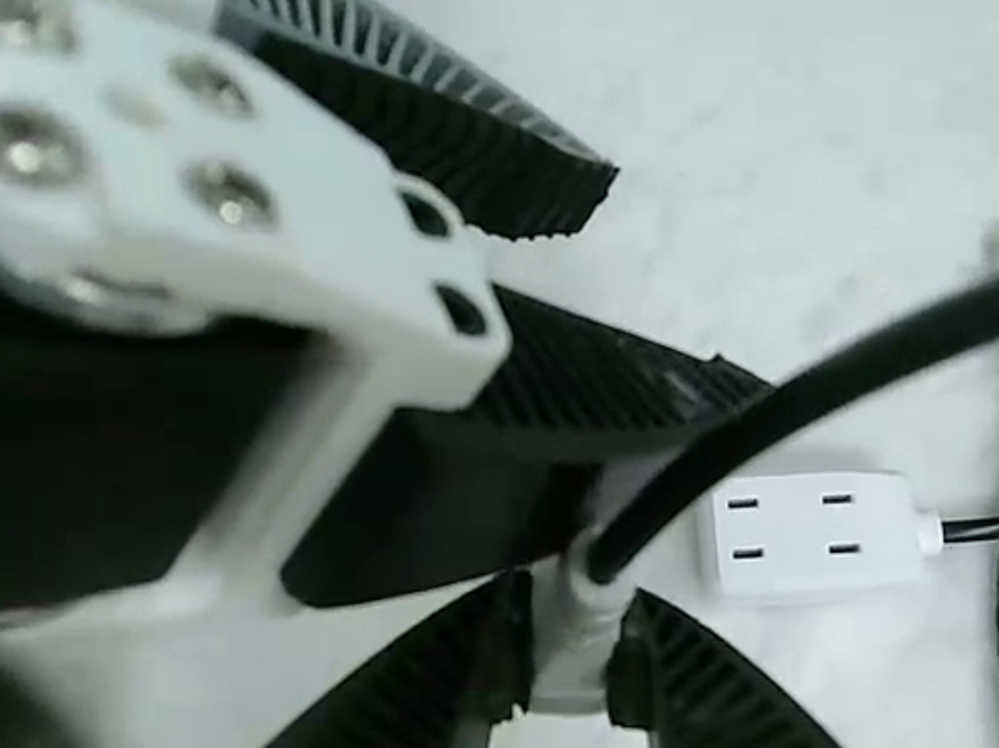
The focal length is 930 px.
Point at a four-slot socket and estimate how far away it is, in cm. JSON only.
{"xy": [808, 535], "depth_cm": 21.9}
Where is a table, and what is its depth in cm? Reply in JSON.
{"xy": [860, 124], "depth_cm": 28.6}
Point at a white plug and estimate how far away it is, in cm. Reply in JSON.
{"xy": [568, 658], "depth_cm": 12.4}
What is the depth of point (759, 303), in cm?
26.5
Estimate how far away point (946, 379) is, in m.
0.252
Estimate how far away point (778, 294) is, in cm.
26.6
